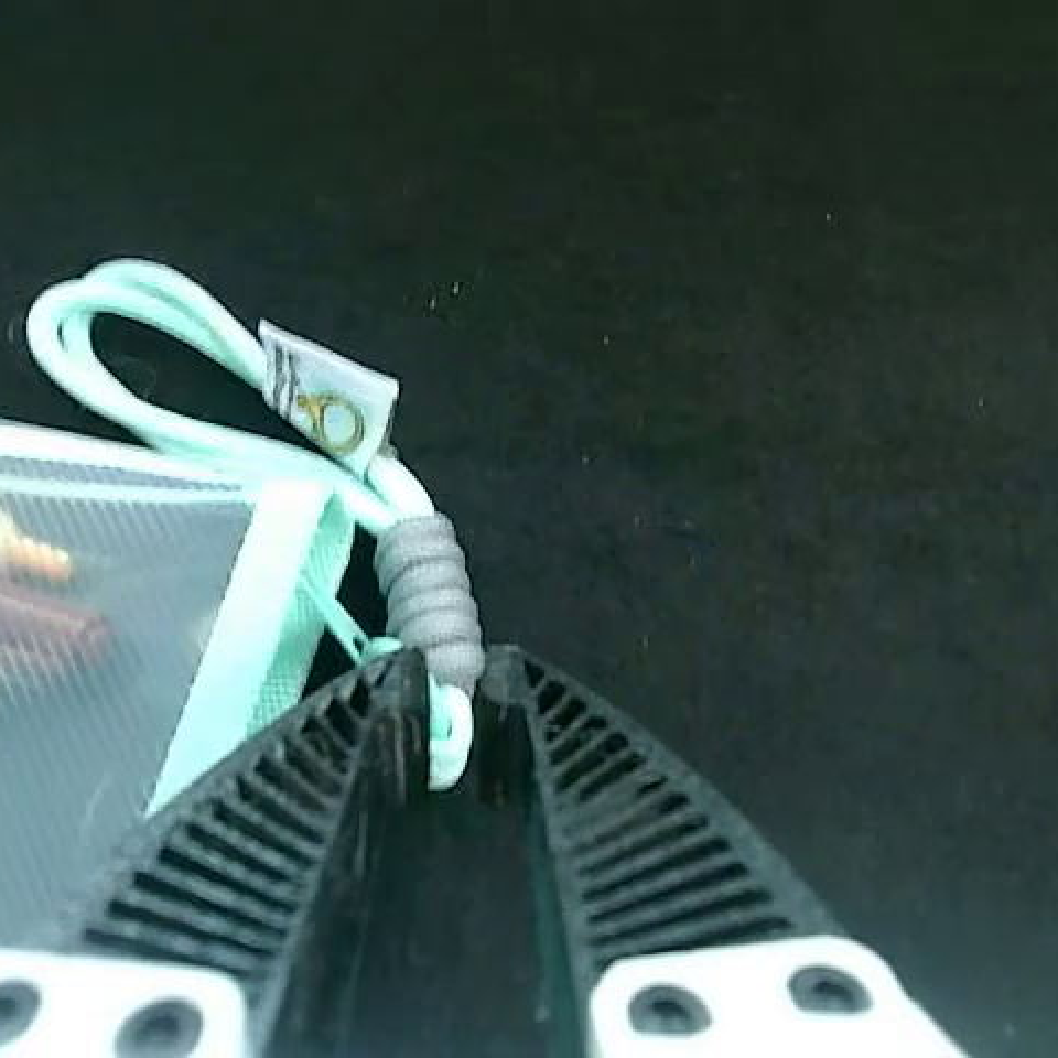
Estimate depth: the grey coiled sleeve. 16.5 centimeters
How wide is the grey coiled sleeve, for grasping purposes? 1.5 centimeters
